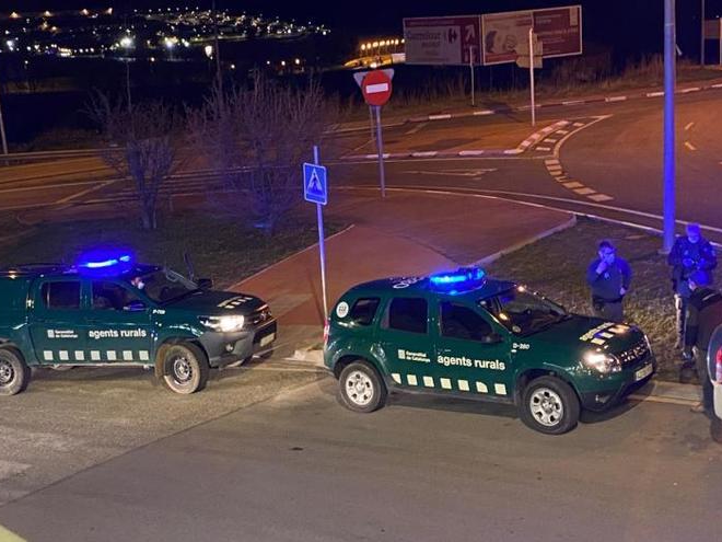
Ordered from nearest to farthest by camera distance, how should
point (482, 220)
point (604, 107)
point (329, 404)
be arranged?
point (329, 404) → point (482, 220) → point (604, 107)

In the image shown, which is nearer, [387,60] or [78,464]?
[78,464]

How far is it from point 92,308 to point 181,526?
5.42 meters

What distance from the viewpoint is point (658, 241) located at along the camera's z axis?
16.4 metres

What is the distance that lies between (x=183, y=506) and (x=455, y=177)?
64.8 feet

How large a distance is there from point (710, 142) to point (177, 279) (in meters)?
19.7

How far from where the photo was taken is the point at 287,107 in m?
20.4

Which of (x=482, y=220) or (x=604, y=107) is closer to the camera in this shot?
(x=482, y=220)

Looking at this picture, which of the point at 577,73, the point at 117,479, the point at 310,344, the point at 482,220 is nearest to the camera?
the point at 117,479

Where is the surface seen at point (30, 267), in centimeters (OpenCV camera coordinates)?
(-488, -5, 1349)

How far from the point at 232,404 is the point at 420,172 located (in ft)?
59.0

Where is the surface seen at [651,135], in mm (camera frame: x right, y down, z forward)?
(9458, -4418, 30052)

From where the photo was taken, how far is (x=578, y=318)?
33.9ft

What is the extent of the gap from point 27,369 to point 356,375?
16.8 feet

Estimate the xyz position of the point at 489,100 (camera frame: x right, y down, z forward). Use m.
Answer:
(6.33, -8.41, 45.39)

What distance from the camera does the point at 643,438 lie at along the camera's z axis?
29.5 feet

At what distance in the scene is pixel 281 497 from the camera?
27.0 feet

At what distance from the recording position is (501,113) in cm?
4004

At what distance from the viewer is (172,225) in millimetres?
23335

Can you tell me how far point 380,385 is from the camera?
10.6 meters

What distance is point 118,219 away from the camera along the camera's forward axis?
24814mm

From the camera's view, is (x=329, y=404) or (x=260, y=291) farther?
(x=260, y=291)

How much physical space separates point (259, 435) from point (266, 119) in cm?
1111
